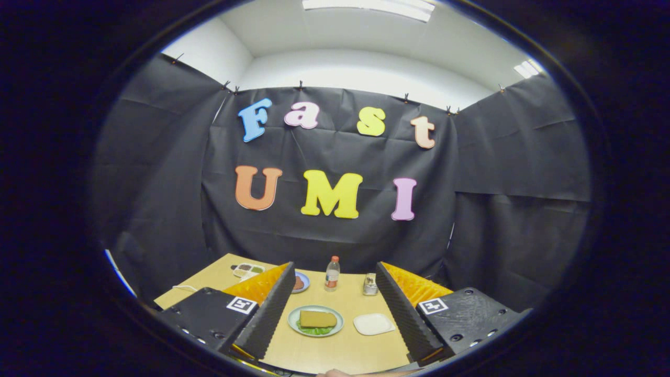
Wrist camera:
whats closer to the camera the spot at pixel x=254, y=262 or the spot at pixel x=444, y=131 -> the spot at pixel x=254, y=262
Between the spot at pixel x=453, y=277 and the spot at pixel x=309, y=75, how far is it in cm? -> approx. 199.8 cm
Is the gap between the camera and the spot at pixel x=377, y=258 smaller than 50 cm? Yes or no? -> no
